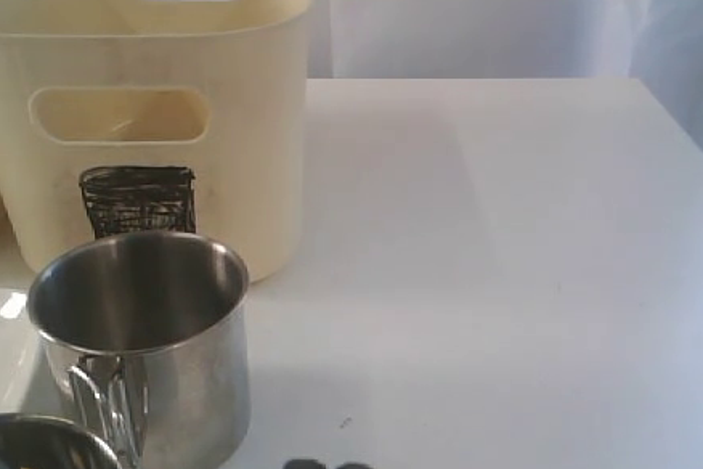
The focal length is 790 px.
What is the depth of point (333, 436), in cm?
37.9
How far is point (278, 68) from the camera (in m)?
0.414
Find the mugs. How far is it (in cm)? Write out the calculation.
Position in the image: (148, 354)
Edge pixels: (60, 392), (244, 322)
Size in the image = √((244 - 60)² + (392 - 322)²) = 197 px
Physical size ≈ 7.9 cm
Depth = focal length · physical size / size in the image = 790 · 7.9 / 197 = 31.7 cm
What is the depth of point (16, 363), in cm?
42.5
